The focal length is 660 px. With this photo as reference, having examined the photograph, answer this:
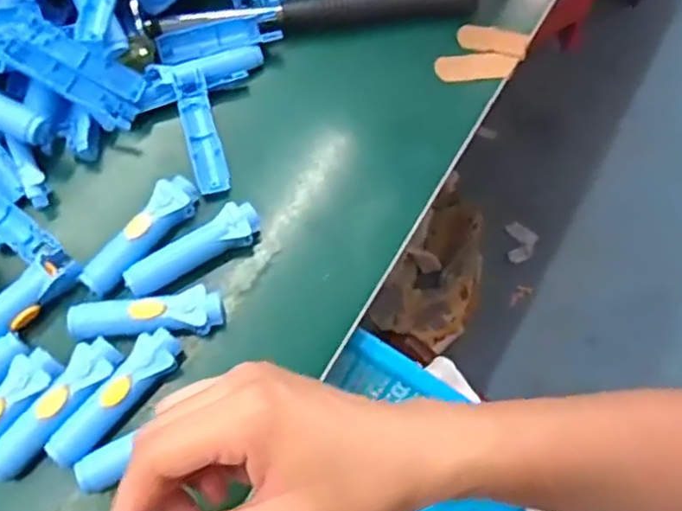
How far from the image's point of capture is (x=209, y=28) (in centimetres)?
42.0

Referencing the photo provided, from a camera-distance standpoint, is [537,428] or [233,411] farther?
[537,428]

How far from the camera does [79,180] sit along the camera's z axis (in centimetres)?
40.2

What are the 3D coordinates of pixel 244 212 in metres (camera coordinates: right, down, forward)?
(-0.054, -0.024, 0.370)

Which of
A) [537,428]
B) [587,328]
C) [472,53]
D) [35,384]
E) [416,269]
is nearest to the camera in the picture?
[537,428]

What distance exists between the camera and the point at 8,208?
14.82 inches

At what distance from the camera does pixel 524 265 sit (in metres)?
1.233

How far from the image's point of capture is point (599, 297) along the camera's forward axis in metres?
1.331

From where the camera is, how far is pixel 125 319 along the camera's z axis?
1.138ft

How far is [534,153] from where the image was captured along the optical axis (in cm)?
127.9

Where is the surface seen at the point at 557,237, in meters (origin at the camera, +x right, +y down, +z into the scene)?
(0.428, -0.036, 1.303)

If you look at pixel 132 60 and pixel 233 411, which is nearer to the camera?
pixel 233 411

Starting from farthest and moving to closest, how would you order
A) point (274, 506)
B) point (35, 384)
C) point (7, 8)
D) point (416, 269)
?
point (416, 269) > point (7, 8) > point (35, 384) > point (274, 506)

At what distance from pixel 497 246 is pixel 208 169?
0.908m

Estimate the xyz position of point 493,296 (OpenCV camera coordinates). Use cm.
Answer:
(27.7, 7.3, 119.8)

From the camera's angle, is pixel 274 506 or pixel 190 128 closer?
pixel 274 506

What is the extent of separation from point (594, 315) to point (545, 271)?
153 mm

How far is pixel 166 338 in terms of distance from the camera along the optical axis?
0.346 meters

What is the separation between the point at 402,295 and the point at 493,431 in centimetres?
85.9

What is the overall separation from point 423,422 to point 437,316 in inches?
33.61

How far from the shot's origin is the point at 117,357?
0.347 m

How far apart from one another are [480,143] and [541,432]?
964mm

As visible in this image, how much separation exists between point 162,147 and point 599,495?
12.55 inches
